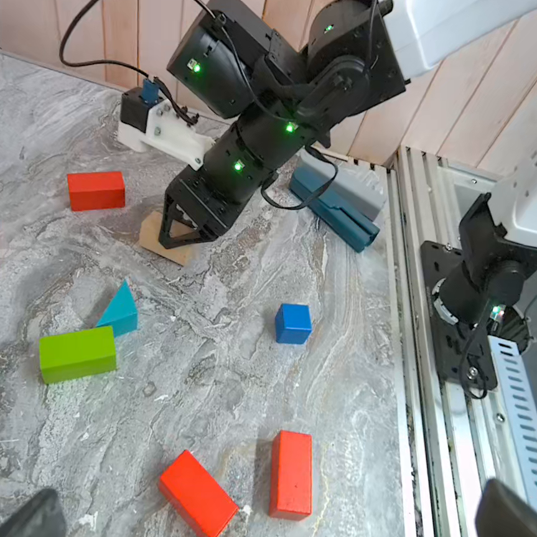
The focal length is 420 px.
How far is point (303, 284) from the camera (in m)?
0.501
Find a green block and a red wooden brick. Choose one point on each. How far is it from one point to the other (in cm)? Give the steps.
Green block: at (79, 354), depth ~ 35.7 cm
Red wooden brick: at (195, 494), depth ~ 31.8 cm
Gap across the image ~ 14.0 cm
Depth gap = 35.7 - 31.8 = 3.9 cm
Straight-line distance = sqrt(gap across the image**2 + depth gap**2) = sqrt(14.0**2 + 3.9**2) = 14.5 cm
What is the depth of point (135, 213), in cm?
50.4
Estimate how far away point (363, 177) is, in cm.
65.2
